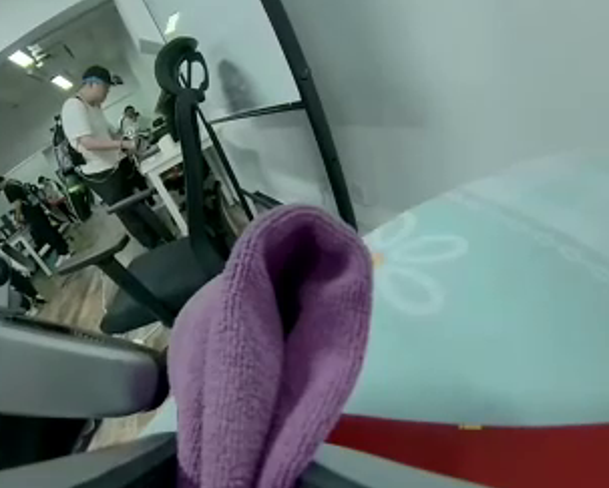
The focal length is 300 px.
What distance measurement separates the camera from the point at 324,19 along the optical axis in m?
0.85

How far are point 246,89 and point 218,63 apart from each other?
0.609ft

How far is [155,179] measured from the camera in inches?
66.80

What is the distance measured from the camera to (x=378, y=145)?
1.00m

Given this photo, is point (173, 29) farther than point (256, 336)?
Yes

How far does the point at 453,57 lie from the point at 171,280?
957 mm

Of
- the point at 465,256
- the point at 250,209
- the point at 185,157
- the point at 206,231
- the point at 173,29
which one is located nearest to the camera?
the point at 465,256

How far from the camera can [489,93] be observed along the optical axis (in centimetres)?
59.3

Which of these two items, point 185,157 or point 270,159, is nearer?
point 185,157

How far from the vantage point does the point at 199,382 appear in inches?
3.00

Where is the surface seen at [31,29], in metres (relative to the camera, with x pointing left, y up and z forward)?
(1.760, 1.599, 1.355)

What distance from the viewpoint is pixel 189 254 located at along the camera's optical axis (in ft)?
3.30

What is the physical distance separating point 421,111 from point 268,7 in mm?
454

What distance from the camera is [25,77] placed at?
9.300 ft

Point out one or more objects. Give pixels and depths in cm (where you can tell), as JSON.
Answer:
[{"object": "purple cloth", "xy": [278, 338], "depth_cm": 8.4}, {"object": "red book", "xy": [589, 468]}]

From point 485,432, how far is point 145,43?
2.58 m

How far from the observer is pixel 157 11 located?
111.7 cm

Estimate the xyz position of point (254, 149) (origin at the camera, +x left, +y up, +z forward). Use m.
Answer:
(0.326, 0.654, 2.048)
